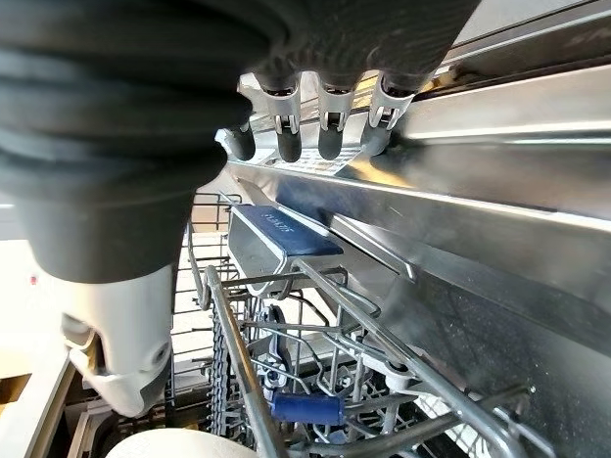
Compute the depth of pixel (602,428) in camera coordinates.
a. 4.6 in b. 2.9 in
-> a
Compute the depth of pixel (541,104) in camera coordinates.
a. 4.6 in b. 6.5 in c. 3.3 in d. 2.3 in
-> a
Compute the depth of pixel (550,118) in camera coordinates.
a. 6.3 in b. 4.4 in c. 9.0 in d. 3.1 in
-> b
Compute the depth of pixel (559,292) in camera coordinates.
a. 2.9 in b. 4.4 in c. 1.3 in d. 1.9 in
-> b
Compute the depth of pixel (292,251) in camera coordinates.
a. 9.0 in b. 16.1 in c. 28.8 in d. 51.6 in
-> a
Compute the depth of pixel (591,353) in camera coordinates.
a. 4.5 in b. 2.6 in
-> a
